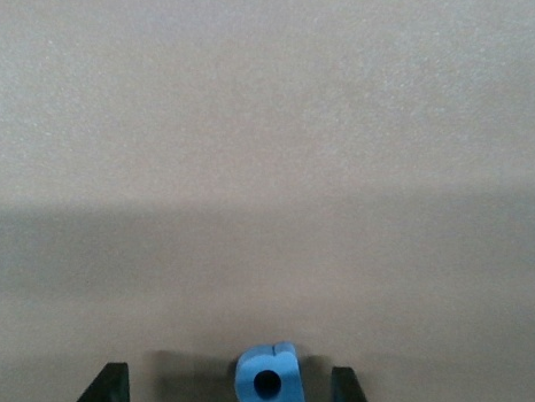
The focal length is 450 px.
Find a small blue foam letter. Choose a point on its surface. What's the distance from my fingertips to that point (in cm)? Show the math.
Where the fingertips would meet: at (229, 396), depth: about 16.4 cm
Small blue foam letter: at (270, 394), depth: about 16.2 cm
Forward = object depth - fingertip depth = 16.2 - 16.4 = -0.2 cm
Right of the fingertips: about 1.5 cm
Down from the fingertips: about -0.1 cm
Straight-line distance = sqrt(forward^2 + right^2 + down^2) = sqrt((-0.2)^2 + 1.5^2 + (-0.1)^2) = 1.5 cm
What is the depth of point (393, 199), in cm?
15.5
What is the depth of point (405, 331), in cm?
16.2
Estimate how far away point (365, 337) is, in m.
0.16
